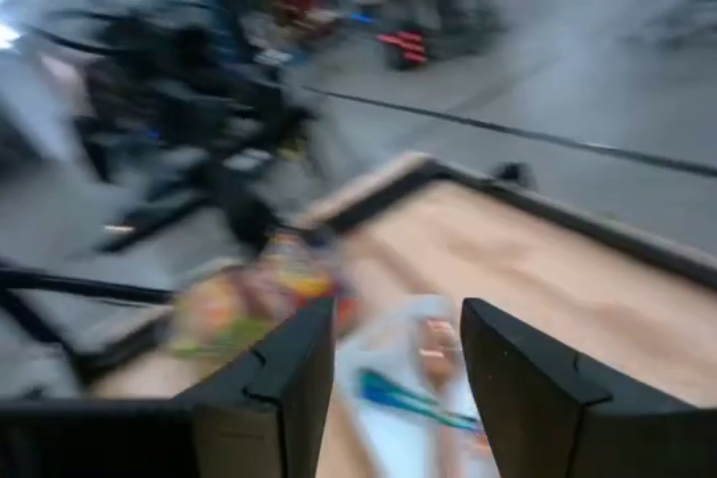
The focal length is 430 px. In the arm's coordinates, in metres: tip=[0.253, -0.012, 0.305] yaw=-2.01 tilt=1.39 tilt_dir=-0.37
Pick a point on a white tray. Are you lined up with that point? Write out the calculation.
White tray: at (393, 430)
Spot straight below the gripper: below the picture
Offset right in the picture ≈ -0.094 m
Offset up in the picture ≈ 0.193 m
Picture right, in the arm's axes = (cos(yaw), sin(yaw)) = (cos(-2.01), sin(-2.01)) = (-0.425, -0.905)
Picture up, in the arm's axes = (-sin(yaw), cos(yaw)) = (0.905, -0.425)
Move = offset right × picture right + offset up × picture up = -0.094 × (-0.425, -0.905) + 0.193 × (0.905, -0.425) = (0.215, 0.003) m
New position = tip + move = (0.253, -0.012) + (0.215, 0.003) = (0.468, -0.009) m
Length of the move = √(0.215² + 0.003²) = 0.215 m
Lined up (within 0.02 m)? 0.215 ≥ 0.02, so no
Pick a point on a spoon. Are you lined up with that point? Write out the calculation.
Spoon: at (437, 347)
Spot straight below the gripper: below the picture
Offset right in the picture ≈ -0.028 m
Offset up in the picture ≈ 0.257 m
Picture right, in the arm's axes = (cos(yaw), sin(yaw)) = (cos(-2.01), sin(-2.01)) = (-0.425, -0.905)
Picture up, in the arm's axes = (-sin(yaw), cos(yaw)) = (0.905, -0.425)
Move = offset right × picture right + offset up × picture up = -0.028 × (-0.425, -0.905) + 0.257 × (0.905, -0.425) = (0.244, -0.084) m
New position = tip + move = (0.253, -0.012) + (0.244, -0.084) = (0.497, -0.096) m
Length of the move = √(0.244² + (-0.084)²) = 0.258 m
Lined up (within 0.02 m)? 0.258 ≥ 0.02, so no
